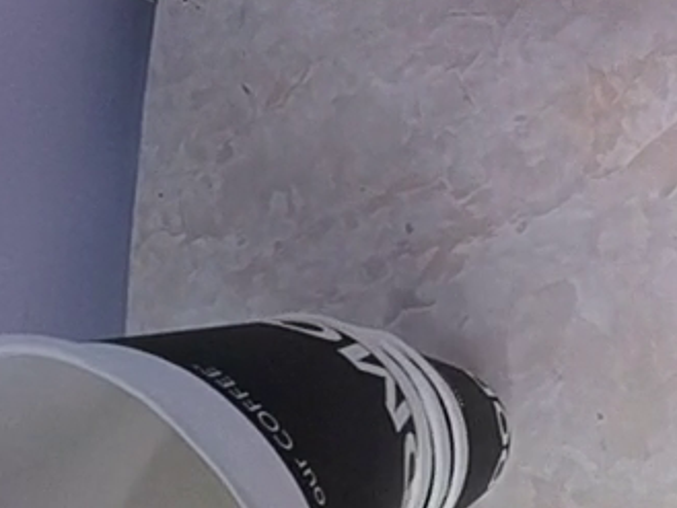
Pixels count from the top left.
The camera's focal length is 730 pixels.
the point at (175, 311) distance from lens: 436 millimeters
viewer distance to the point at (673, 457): 285 millimeters
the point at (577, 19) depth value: 341 millimeters
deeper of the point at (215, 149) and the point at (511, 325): The point at (215, 149)
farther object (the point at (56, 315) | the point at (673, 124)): The point at (56, 315)
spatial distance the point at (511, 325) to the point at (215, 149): 216 millimeters
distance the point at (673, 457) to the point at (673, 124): 150 millimeters
